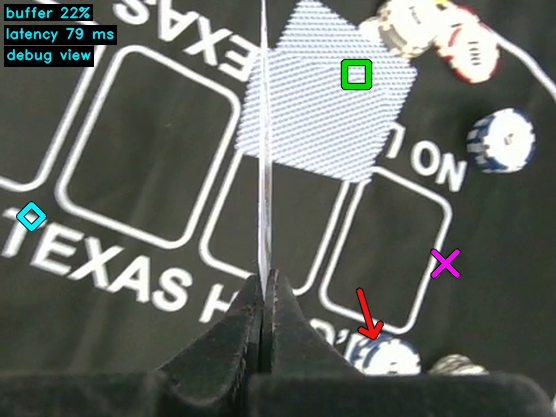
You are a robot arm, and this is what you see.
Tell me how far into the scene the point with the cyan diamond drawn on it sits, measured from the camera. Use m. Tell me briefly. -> Looks like 0.249m.
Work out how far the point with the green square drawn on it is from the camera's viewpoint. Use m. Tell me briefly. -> The camera is 0.310m from the point with the green square drawn on it.
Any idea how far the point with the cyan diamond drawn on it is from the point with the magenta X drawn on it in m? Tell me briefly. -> Looks like 0.253m.
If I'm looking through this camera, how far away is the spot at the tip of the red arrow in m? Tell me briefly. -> Somewhere near 0.314m.
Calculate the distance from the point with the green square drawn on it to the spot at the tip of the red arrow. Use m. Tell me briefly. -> They're about 0.165m apart.
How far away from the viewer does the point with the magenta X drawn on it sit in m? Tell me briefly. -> Depth: 0.334m.
